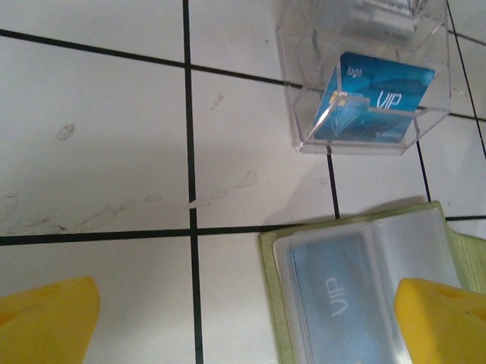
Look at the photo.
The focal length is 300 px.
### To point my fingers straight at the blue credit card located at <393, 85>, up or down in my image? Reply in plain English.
Up, in the image.

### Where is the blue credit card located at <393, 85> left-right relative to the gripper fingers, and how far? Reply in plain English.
That's 3.9in right.

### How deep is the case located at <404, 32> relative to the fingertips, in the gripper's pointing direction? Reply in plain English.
Close to 6.7in.

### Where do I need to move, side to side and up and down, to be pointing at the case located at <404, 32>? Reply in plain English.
4.5in right and 3.0in up, roughly.

